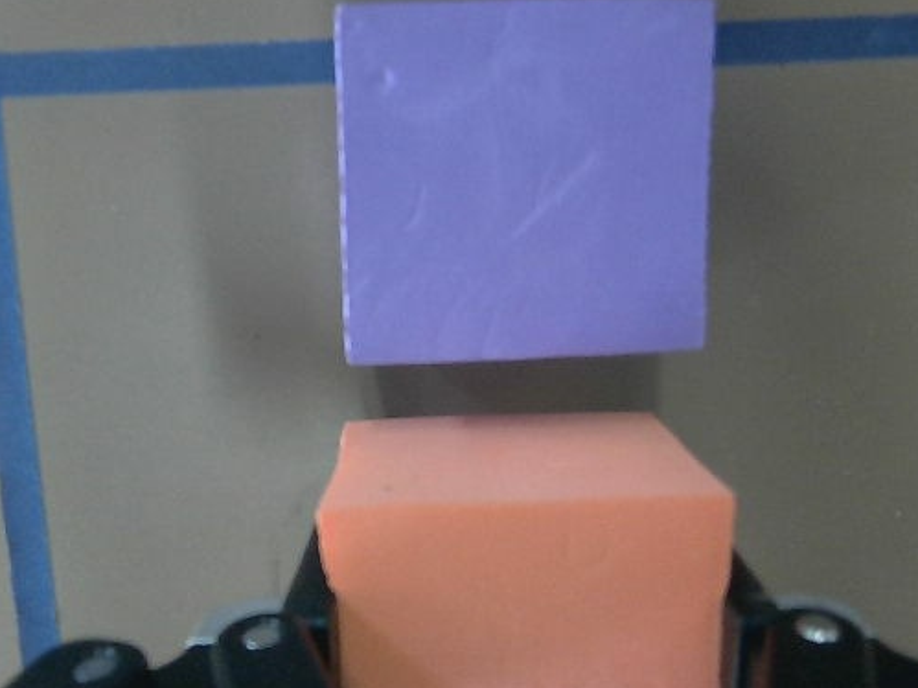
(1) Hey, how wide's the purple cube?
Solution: ~6.0 cm.
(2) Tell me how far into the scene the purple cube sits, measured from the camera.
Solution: ~14.0 cm.
